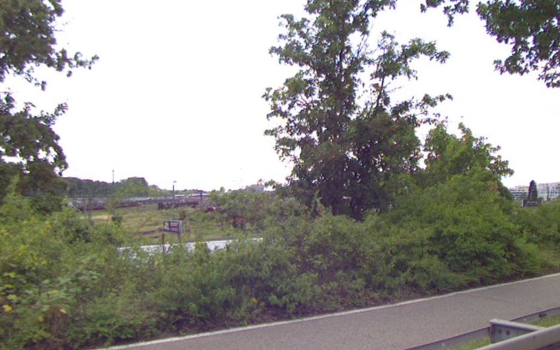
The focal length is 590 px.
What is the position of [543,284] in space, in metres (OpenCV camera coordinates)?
(5.32, 2.13, 12.08)

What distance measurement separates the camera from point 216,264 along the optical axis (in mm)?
7075

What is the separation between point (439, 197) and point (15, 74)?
923 centimetres

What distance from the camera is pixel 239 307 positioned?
24.1 feet

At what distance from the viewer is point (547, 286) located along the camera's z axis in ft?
38.1

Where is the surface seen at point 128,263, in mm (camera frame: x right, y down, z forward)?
(-2167, 1215, 8299)

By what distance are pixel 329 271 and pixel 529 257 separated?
6.87m

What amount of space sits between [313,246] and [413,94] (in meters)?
6.06

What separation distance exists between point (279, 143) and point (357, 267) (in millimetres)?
3457

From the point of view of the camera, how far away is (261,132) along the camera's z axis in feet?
39.6

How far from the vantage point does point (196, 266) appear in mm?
7002

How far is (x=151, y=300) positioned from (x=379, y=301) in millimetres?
3876

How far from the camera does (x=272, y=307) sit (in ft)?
25.3

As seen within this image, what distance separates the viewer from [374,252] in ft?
33.6

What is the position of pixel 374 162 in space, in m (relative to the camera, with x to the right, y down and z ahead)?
(2.11, -0.27, 13.49)

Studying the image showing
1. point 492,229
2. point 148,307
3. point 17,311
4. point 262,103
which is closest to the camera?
point 17,311

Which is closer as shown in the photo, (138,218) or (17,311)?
(17,311)

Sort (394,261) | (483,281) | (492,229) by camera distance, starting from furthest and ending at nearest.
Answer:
(492,229), (483,281), (394,261)

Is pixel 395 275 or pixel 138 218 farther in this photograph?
pixel 395 275

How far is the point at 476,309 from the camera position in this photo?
28.9 ft

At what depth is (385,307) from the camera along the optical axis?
865 centimetres

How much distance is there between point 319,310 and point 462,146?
33.4 feet
